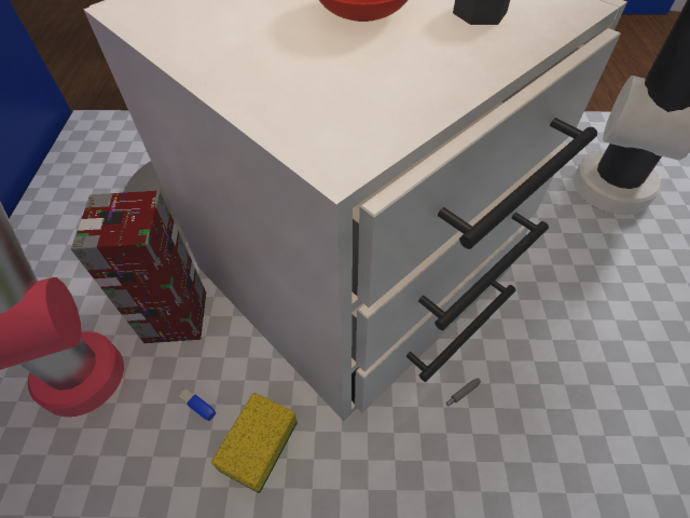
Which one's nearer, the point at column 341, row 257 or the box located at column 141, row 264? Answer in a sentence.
In the comparison between the point at column 341, row 257 and the box located at column 141, row 264, the closer to the camera is the point at column 341, row 257.
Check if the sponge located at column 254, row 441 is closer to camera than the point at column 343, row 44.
No.
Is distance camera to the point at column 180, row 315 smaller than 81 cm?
Yes.
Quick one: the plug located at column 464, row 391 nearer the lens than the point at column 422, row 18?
No.
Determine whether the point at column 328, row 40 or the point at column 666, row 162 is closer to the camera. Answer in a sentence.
Between the point at column 328, row 40 and the point at column 666, row 162, the one more in the foreground is the point at column 328, row 40.
